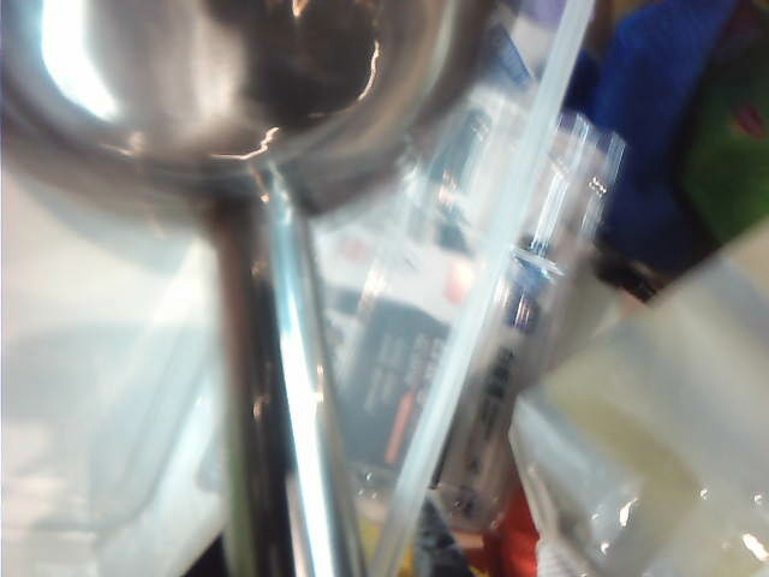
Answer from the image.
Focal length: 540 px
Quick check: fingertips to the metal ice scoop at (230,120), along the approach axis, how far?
Approximately 9.6cm.

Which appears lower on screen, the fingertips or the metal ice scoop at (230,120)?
The fingertips.

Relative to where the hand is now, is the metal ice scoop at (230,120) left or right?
Left.

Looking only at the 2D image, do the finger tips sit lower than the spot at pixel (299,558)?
No.

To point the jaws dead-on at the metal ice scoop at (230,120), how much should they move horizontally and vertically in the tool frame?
3.9cm left and 4.0cm up.

